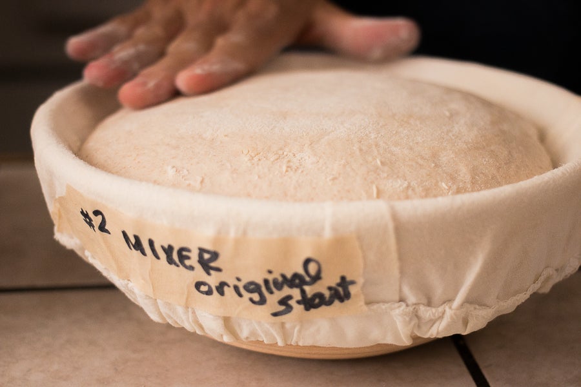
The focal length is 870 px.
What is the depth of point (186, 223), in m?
0.317
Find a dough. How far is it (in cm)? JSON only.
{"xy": [321, 137], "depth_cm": 36.5}
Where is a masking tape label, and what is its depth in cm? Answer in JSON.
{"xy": [219, 266], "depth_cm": 32.3}
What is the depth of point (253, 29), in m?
0.484
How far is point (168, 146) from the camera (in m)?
0.371
